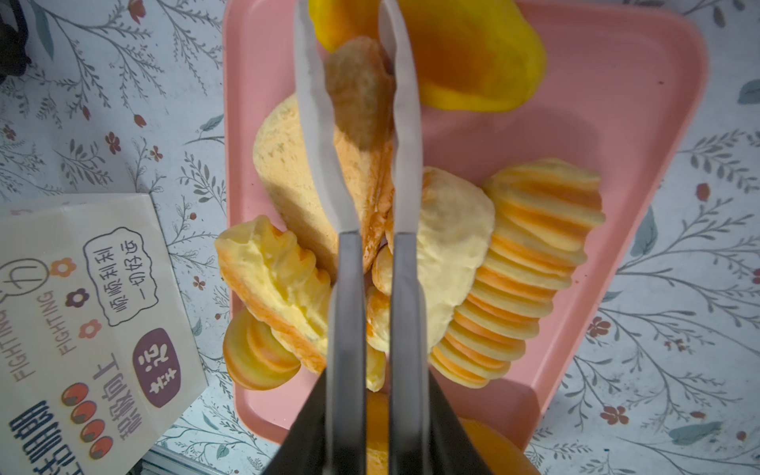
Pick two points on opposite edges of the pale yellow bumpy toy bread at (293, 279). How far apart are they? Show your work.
Real size ≈ 5.4 cm
Edges: (255, 317), (315, 259)
Size in pixels = √((315 - 255)² + (317 - 259)²) = 83 px
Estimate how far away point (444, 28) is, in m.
0.12
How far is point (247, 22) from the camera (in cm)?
17.4
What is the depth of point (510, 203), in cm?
13.9
